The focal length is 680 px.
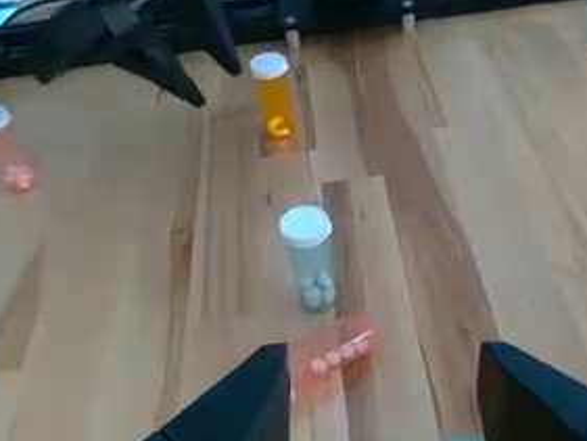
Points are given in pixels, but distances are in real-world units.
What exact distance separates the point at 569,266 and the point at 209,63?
383 mm

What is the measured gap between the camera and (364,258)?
41.9 centimetres

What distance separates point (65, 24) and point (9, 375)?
21.2 cm

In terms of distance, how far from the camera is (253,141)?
1.738 ft

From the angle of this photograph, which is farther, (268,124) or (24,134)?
(24,134)

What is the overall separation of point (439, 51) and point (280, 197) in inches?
8.83

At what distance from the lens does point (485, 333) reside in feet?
1.19

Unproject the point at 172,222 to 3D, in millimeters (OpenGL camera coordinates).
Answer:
(-83, -2, -472)

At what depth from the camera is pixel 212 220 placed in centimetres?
46.6

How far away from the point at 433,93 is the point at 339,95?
77 millimetres

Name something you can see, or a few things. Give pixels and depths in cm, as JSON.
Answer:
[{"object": "upright green bottle", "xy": [306, 262], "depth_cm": 36.7}]

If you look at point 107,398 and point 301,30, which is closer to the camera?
point 107,398

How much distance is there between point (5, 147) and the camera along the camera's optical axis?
1.648 feet

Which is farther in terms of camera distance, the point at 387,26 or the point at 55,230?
the point at 387,26

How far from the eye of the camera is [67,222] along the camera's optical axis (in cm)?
48.8

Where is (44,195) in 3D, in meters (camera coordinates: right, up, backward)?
(-0.184, 0.018, -0.515)

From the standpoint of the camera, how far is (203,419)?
0.252 feet

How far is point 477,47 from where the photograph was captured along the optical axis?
1.939 ft
